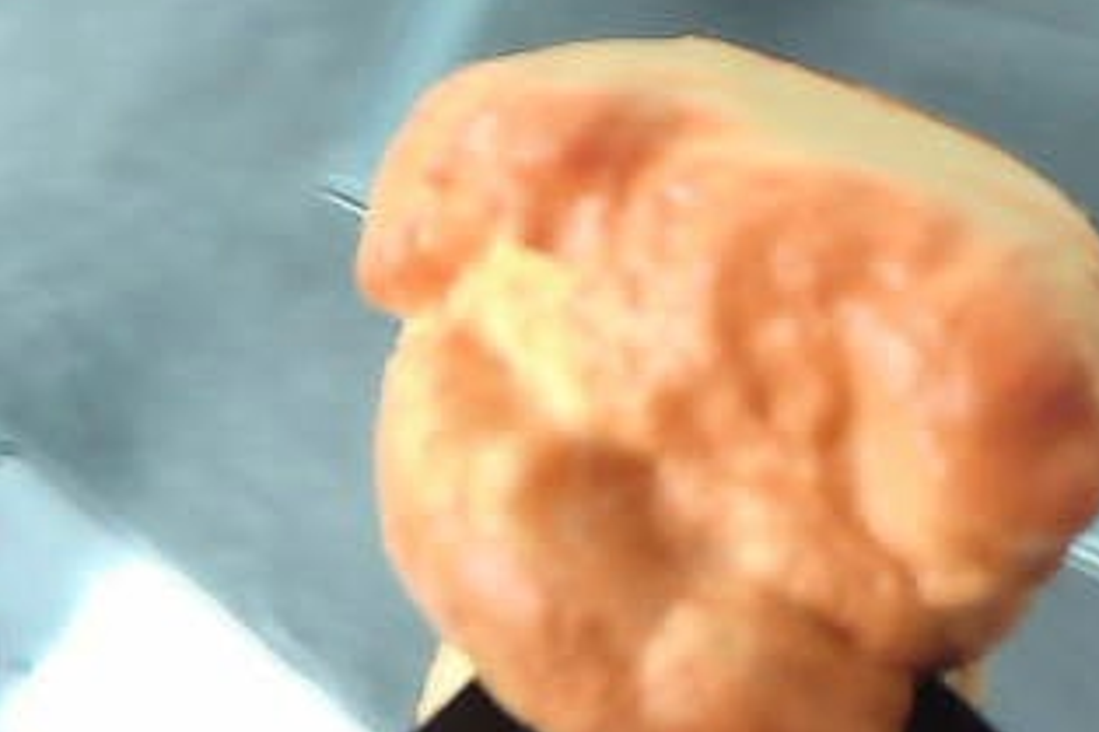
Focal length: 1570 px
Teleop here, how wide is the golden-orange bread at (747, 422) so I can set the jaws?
approximately 0.05 m

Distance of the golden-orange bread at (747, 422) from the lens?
approximately 0.09 m

